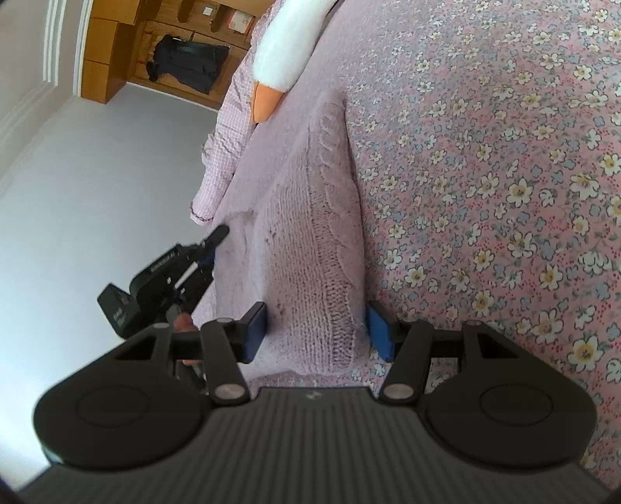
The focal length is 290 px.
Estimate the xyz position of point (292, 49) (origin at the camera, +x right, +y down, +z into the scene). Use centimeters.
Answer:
(-5.0, -41.5, 52.9)

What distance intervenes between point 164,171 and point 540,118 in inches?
113.97

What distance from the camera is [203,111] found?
3105mm

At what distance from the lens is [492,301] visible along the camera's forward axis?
9.6 centimetres

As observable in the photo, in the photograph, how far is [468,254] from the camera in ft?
0.372

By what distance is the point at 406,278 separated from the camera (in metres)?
0.143

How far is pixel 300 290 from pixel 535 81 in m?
0.158

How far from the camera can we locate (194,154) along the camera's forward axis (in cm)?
273.6

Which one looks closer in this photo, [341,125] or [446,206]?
[446,206]

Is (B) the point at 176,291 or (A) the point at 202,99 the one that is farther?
(A) the point at 202,99

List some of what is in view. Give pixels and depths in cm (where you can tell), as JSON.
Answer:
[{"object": "pink cable-knit sweater", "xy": [318, 240]}, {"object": "floral bedspread", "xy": [504, 193], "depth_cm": 10.3}]

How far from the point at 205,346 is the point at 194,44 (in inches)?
134.33

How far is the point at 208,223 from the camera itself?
3.816 ft

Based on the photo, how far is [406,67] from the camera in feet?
0.638

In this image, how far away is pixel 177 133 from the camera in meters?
2.750

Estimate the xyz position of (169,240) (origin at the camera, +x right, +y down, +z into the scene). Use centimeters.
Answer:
(-121.4, 0.2, 219.9)

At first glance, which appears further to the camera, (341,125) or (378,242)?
(341,125)

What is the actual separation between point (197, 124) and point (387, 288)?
3.415 metres
